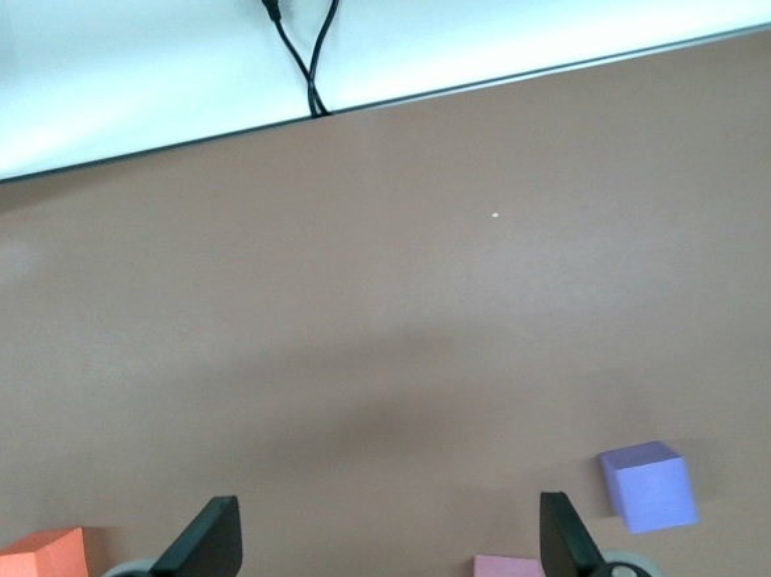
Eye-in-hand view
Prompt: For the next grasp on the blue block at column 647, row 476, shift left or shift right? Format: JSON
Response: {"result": "right"}

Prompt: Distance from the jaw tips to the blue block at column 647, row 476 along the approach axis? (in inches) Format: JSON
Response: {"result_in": 10.8}

